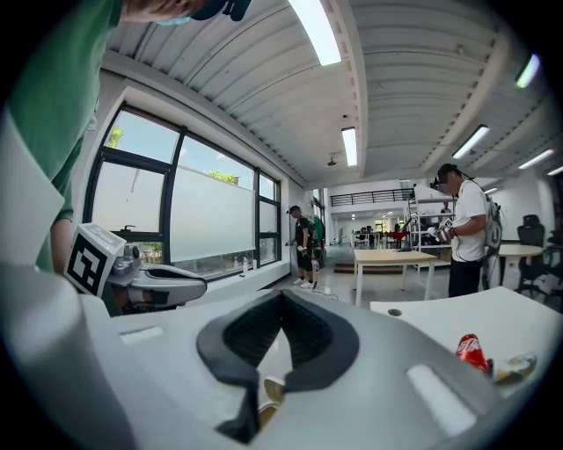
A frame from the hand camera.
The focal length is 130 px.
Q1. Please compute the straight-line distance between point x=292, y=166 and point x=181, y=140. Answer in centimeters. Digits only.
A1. 262.4

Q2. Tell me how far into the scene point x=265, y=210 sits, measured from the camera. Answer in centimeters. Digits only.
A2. 307.1

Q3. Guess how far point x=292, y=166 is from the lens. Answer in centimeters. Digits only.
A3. 336.4

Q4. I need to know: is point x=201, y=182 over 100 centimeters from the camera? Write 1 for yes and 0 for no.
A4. 1

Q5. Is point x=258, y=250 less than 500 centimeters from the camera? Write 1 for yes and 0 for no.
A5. 1

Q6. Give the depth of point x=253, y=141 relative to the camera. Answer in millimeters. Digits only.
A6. 2123

